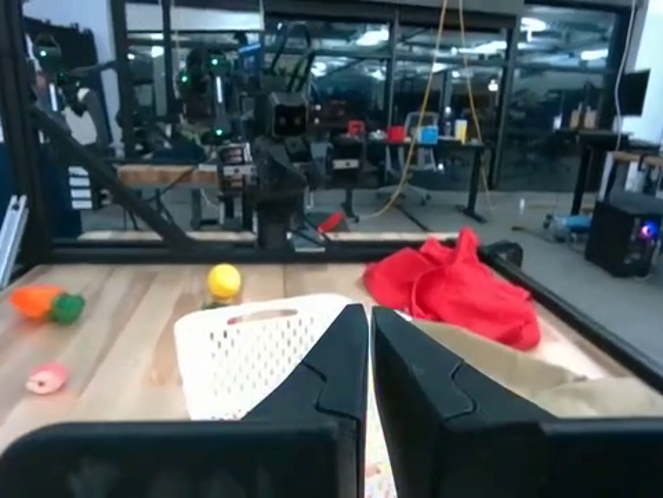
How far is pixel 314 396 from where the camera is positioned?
0.064 m

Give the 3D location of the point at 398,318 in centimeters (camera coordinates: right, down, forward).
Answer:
(1.5, 1.5, 9.8)

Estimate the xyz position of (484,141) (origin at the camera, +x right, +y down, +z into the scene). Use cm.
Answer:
(153.7, -107.5, 449.8)

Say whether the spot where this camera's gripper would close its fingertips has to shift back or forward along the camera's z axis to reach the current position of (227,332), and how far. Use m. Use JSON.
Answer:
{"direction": "forward", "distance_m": 0.284}

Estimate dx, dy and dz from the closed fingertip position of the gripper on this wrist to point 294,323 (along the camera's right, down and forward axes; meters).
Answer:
(-0.045, 0.049, 0.300)

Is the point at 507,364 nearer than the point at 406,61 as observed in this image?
Yes

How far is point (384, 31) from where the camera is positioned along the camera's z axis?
411.3 centimetres

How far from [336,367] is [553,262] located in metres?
3.961

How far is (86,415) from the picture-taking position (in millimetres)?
370

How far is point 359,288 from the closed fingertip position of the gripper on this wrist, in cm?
54.8

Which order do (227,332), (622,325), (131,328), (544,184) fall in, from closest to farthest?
(227,332) → (131,328) → (622,325) → (544,184)

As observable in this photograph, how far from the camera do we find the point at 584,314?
1.850ft

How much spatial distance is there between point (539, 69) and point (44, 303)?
15.989ft

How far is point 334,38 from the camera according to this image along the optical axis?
4.111 meters

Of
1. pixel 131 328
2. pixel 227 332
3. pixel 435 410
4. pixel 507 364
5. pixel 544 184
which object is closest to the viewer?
pixel 435 410

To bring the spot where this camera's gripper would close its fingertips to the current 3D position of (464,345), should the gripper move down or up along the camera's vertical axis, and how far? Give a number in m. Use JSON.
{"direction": "down", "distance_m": 0.079}

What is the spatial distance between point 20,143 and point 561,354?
0.756 meters

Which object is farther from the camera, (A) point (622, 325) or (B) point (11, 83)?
(A) point (622, 325)

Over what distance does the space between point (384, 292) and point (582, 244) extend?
13.359 ft

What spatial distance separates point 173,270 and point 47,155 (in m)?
0.267

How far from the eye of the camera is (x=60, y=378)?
1.314 ft

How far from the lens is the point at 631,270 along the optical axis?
323.7cm

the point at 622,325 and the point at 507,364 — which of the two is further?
the point at 622,325

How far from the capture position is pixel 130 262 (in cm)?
70.6

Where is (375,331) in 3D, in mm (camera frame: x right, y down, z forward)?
(9, 17, 91)

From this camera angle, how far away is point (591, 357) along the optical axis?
19.25 inches

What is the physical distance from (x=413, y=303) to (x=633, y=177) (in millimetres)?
3856
